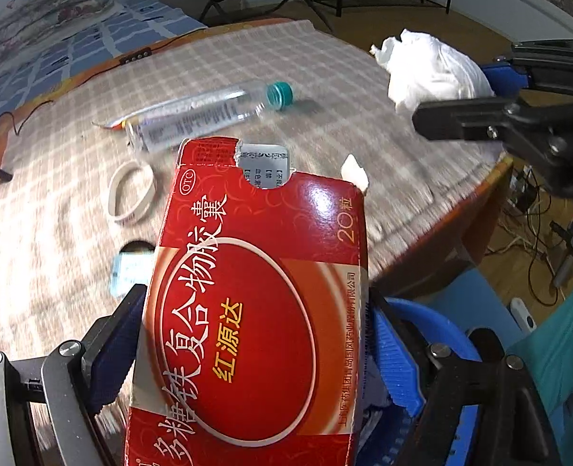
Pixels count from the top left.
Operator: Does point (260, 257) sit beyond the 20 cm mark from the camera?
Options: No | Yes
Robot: No
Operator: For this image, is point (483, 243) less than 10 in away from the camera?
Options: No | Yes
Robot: No
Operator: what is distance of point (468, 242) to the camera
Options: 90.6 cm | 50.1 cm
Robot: 50.1 cm
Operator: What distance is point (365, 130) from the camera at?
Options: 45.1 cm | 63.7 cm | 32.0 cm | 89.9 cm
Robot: 32.0 cm
